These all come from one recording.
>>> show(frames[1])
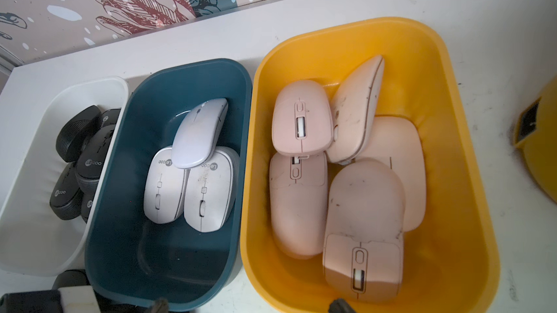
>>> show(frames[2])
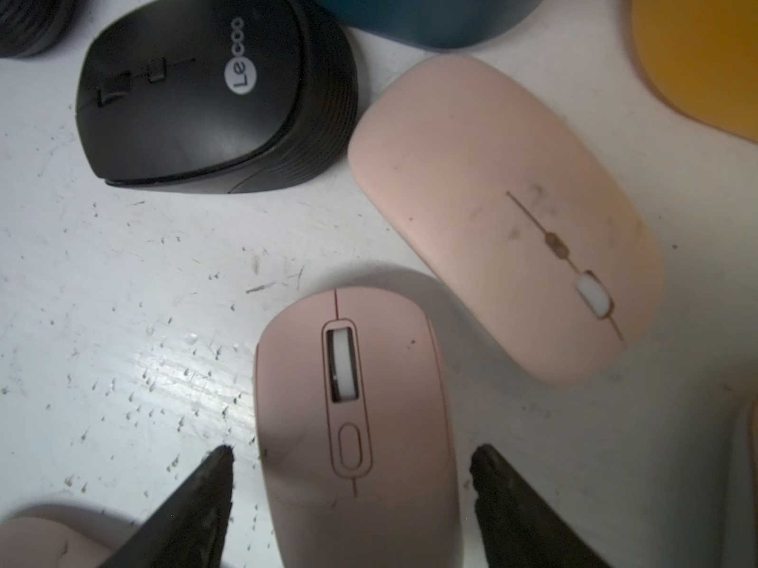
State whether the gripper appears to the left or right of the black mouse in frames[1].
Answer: right
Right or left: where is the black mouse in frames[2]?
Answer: left
